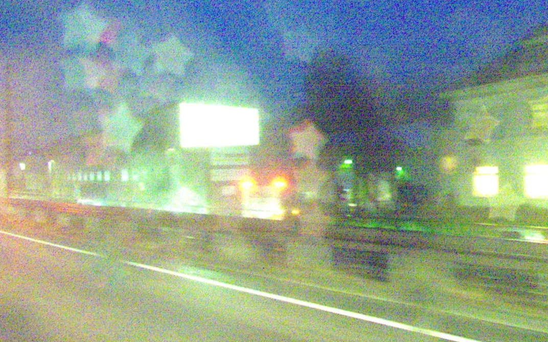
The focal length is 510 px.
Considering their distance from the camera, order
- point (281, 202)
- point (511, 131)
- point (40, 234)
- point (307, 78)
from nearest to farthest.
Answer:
point (40, 234) < point (511, 131) < point (281, 202) < point (307, 78)

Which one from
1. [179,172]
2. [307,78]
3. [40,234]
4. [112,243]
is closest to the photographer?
[112,243]

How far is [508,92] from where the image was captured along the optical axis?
3291cm

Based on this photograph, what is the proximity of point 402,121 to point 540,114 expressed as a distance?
23537 mm

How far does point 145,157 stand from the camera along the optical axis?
235 ft

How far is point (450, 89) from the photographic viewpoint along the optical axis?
36.4 meters

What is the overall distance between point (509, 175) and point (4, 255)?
3072 centimetres

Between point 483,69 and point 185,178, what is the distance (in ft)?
117

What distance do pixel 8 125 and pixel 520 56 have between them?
1438 inches

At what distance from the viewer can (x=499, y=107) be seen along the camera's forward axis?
33.6 m

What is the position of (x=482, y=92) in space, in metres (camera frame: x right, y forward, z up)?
(14.80, 34.71, 5.46)

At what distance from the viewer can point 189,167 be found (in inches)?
2319

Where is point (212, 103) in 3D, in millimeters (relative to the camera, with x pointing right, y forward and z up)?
(-7343, 64124, 8070)

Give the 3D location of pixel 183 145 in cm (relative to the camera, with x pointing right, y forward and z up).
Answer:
(-1026, 6073, 293)

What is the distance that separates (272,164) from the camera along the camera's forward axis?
59186mm

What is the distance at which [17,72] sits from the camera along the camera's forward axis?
39060 mm

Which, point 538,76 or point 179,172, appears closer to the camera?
point 538,76

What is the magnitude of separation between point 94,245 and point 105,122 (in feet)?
104

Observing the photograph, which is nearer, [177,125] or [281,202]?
[281,202]

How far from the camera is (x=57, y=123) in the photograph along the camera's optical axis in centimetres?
4063

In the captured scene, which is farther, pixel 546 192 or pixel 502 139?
pixel 502 139

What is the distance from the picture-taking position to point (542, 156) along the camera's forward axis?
3069 centimetres

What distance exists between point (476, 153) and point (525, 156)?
3217 millimetres
